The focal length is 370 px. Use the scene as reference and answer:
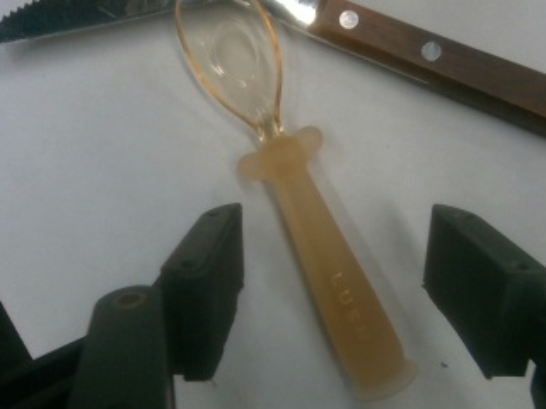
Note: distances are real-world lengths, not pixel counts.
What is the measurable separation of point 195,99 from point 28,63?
56mm

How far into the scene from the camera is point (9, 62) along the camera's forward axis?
5.00 inches

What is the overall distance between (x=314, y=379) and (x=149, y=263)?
0.213 ft

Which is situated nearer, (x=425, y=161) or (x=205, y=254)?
(x=205, y=254)

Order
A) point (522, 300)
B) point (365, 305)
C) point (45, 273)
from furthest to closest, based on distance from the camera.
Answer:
point (45, 273)
point (365, 305)
point (522, 300)

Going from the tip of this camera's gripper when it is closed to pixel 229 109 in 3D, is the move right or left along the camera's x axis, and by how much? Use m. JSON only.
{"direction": "left", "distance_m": 0.031}

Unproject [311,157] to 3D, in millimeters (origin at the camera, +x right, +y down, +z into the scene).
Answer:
(13, -15, 120)

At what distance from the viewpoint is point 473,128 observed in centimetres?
11.6

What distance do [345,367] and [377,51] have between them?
3.71 inches

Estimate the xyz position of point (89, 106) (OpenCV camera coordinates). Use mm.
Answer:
(-59, -32, 125)

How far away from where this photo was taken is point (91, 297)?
0.124 metres

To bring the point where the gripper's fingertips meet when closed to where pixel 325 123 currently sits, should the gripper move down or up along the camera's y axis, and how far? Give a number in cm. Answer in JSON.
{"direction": "up", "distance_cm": 3.3}

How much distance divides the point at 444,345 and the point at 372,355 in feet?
0.102

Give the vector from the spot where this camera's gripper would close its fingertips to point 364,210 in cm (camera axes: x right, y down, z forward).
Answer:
(1.2, -0.5, 0.7)

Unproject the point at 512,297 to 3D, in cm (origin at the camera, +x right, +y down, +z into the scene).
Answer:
(4.3, 1.7, 6.3)

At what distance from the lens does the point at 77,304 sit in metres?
0.124

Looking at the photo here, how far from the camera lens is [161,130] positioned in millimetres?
123

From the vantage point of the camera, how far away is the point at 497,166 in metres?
0.115

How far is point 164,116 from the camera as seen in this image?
4.84 inches

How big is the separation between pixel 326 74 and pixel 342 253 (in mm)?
58

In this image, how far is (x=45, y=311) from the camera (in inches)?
4.91

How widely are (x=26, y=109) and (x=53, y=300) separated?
2.47 inches

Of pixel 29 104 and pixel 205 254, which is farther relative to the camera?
pixel 29 104

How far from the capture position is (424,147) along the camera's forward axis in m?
0.117

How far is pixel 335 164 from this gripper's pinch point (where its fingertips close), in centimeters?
2.1

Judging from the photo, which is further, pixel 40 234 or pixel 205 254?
pixel 40 234

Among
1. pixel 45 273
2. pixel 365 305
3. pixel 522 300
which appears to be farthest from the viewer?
pixel 45 273
